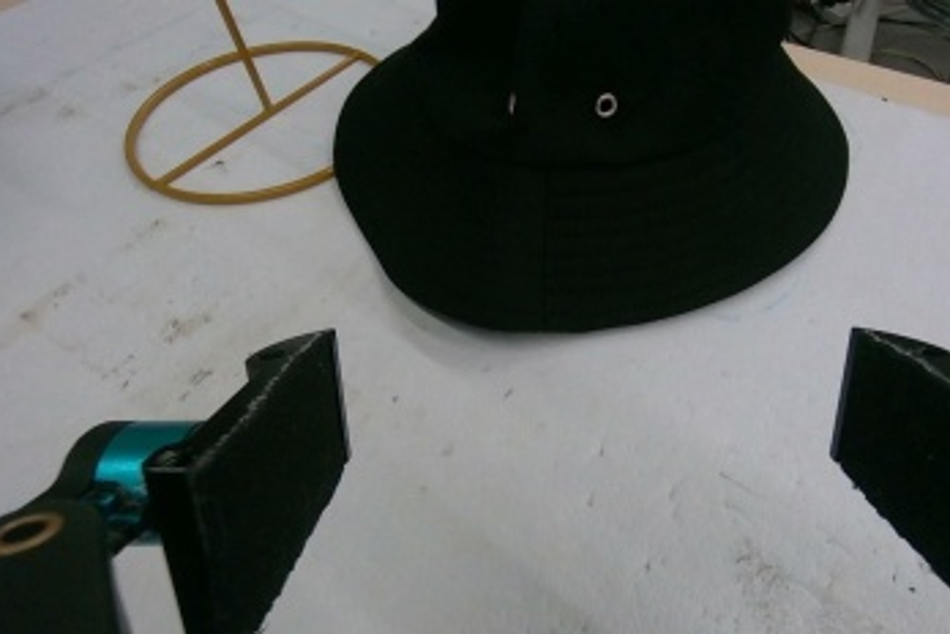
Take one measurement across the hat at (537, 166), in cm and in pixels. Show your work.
Physical size ≈ 25.8 cm
Edges: (337, 166), (847, 166)
Apparent size = 847 - 337 = 510 px
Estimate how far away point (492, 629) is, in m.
0.18
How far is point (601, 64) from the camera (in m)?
0.21
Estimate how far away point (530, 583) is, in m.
0.19
